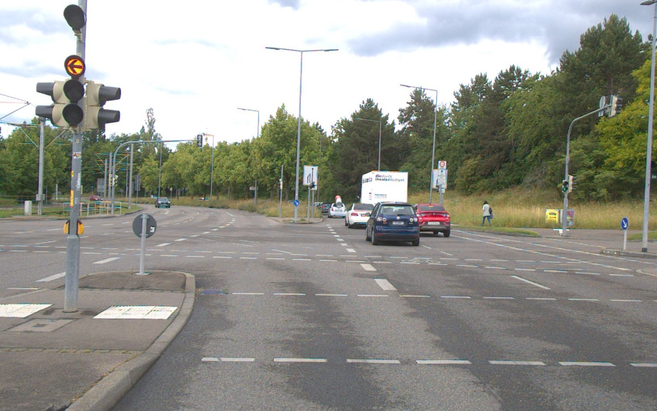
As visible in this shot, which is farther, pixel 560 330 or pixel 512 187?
pixel 512 187

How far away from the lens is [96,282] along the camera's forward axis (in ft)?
34.0

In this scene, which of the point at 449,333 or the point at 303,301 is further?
the point at 303,301

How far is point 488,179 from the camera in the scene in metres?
68.3

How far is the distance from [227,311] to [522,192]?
5981cm

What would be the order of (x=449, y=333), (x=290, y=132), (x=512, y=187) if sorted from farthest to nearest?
(x=512, y=187)
(x=290, y=132)
(x=449, y=333)

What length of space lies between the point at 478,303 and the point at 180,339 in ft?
15.4

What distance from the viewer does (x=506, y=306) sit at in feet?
30.8

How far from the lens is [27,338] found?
6.56 metres

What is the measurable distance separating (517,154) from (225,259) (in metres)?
57.4

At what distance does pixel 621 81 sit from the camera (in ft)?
174

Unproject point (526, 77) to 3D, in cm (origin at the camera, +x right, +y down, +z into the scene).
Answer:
(2196, -1350, 6931)

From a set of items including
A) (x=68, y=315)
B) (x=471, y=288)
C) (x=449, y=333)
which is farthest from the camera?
(x=471, y=288)

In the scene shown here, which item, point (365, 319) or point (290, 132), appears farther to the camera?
point (290, 132)

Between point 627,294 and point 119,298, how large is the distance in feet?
27.1

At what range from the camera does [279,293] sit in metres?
10.2

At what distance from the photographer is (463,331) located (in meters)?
7.32

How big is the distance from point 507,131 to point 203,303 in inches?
2569

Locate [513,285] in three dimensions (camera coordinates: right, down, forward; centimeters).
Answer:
(344, 142, 1166)

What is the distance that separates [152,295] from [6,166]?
68022mm

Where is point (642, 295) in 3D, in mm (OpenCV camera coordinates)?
(5365, 1467, 10702)

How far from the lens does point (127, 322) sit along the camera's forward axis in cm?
744

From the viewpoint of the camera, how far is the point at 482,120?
72.3 metres
